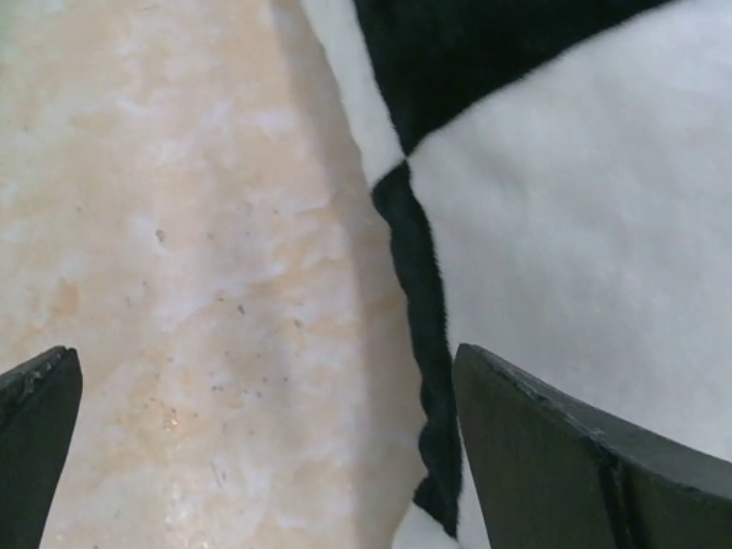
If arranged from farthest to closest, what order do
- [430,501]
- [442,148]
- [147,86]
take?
[147,86]
[430,501]
[442,148]

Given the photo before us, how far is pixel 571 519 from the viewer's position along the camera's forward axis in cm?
9.6

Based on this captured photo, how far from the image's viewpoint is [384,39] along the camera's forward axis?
23.7 cm

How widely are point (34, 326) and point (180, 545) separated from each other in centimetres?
12.9

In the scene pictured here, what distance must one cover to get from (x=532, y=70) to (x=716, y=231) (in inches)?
2.57

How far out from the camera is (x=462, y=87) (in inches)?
8.13

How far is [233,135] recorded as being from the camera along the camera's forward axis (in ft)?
1.067

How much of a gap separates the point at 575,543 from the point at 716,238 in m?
0.099

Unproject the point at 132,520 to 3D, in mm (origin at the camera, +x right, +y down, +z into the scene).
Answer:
(-111, 117, 287)

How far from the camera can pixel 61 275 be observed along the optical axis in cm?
30.0

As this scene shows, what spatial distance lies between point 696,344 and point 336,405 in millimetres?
179

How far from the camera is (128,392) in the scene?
29.6cm

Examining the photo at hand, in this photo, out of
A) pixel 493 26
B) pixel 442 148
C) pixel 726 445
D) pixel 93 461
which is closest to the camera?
pixel 726 445

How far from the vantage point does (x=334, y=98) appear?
1.104ft

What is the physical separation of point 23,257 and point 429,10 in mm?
228

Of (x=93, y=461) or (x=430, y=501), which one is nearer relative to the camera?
(x=430, y=501)

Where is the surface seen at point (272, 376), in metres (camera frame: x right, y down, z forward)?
(-0.047, 0.050, 0.307)

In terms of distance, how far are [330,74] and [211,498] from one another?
0.226 metres

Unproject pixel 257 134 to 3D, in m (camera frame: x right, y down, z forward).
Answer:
(-0.058, -0.074, 0.327)

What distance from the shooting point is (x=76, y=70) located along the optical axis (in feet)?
1.047

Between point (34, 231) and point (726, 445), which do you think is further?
point (34, 231)

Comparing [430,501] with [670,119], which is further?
[430,501]

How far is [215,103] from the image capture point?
32.7 centimetres
